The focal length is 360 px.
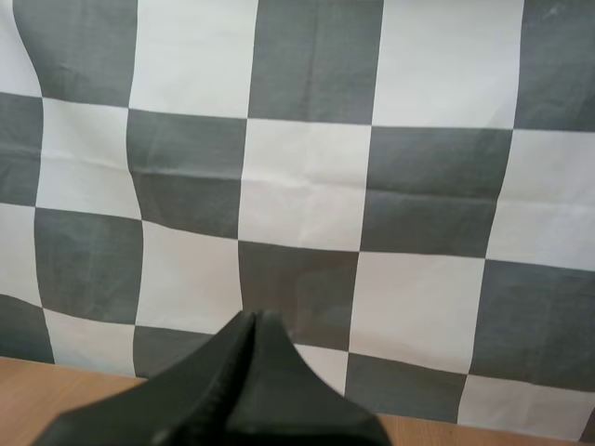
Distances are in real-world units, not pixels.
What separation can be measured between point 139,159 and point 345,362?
39.5cm

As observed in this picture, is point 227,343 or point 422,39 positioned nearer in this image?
point 227,343

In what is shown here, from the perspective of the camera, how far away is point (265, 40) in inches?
17.49

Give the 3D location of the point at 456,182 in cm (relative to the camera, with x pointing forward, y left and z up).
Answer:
(42.4, -18.5, 5.2)

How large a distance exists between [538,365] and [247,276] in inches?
15.41

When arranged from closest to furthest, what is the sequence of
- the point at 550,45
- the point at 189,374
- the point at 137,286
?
the point at 189,374
the point at 550,45
the point at 137,286

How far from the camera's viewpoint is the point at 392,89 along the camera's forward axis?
1.397 feet

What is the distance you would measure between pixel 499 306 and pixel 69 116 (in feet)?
2.03

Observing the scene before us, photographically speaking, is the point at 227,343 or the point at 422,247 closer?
the point at 227,343

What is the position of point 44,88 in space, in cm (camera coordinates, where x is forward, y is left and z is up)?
(48.5, 34.8, 18.8)

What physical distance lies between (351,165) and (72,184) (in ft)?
1.29

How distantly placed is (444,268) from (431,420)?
0.22m

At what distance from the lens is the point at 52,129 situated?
496 mm

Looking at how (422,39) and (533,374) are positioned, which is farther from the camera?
(533,374)

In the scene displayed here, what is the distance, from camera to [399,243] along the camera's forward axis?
0.45m

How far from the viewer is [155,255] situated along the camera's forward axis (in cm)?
51.4

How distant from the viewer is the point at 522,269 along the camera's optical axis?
44.0cm

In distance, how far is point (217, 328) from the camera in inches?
20.50

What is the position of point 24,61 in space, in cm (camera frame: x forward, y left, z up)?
(48.2, 37.1, 22.3)

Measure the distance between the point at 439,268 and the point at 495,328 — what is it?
10.6cm

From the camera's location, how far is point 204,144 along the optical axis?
0.46m

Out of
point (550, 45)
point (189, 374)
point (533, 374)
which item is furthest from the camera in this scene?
point (533, 374)

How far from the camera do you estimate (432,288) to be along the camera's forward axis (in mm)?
458
